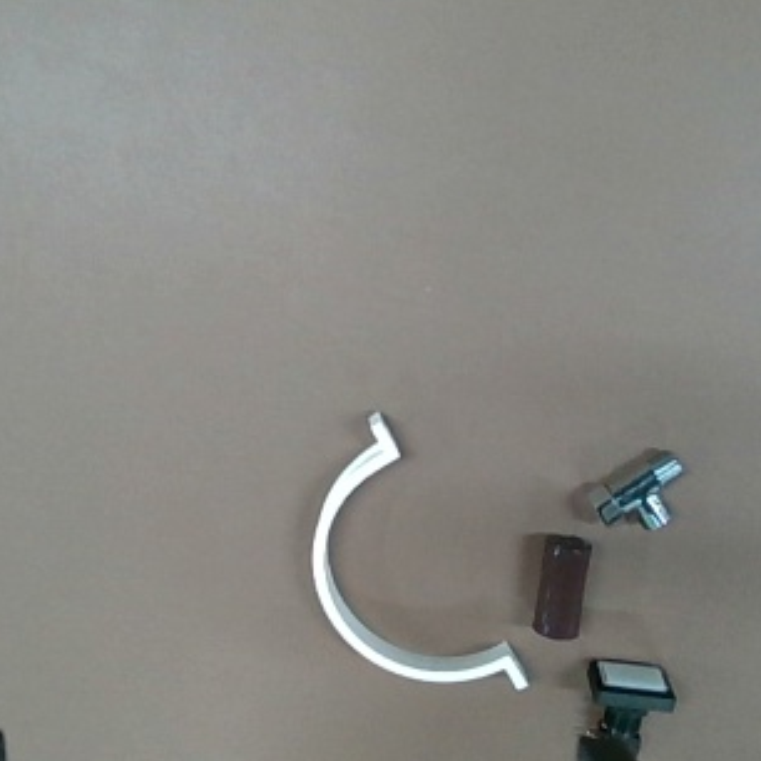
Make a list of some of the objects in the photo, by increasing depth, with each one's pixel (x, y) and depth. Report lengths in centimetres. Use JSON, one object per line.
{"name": "dark brown cylinder", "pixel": [565, 560], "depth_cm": 59.9}
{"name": "white curved plastic part", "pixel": [498, 660], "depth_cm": 61.4}

